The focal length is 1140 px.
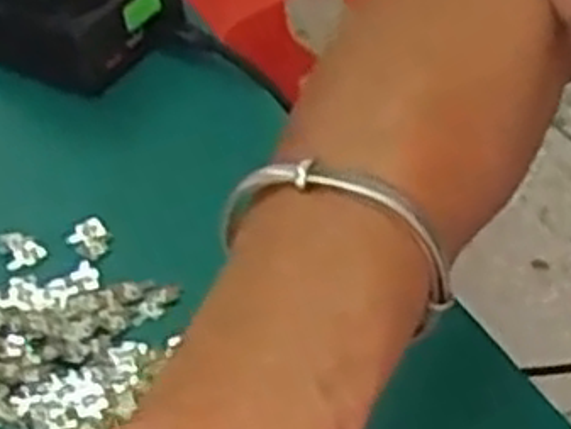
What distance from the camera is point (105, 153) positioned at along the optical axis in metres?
0.531

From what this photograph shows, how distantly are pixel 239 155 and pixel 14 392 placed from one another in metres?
0.193

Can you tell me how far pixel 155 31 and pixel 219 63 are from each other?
0.035 metres

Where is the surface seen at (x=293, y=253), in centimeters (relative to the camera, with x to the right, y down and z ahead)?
(0.2, 0.9, 26.7)

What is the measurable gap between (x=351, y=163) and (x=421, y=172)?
0.73 inches

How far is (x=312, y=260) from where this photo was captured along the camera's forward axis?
264mm

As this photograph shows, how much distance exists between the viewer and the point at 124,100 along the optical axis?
0.519 m

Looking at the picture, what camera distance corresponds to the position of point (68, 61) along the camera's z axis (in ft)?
1.653

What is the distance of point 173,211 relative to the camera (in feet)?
1.815

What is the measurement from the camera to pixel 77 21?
49.7 cm

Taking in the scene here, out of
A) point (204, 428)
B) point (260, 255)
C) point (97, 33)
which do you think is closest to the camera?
point (204, 428)

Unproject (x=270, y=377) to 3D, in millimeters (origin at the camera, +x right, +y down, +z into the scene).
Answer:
(-3, 34, 239)

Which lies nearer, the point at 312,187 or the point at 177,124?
the point at 312,187

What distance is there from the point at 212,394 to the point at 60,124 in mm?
312

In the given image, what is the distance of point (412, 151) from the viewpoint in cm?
28.0

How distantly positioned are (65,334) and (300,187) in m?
0.168

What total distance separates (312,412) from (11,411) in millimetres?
181

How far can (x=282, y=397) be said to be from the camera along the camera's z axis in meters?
0.237

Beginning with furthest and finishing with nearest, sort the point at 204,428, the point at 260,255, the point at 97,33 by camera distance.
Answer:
the point at 97,33 → the point at 260,255 → the point at 204,428

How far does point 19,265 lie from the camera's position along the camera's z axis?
0.439 metres

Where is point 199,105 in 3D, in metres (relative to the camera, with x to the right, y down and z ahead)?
(-0.039, -0.049, 0.523)

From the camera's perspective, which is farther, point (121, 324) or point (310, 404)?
point (121, 324)

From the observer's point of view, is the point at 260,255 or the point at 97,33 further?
the point at 97,33
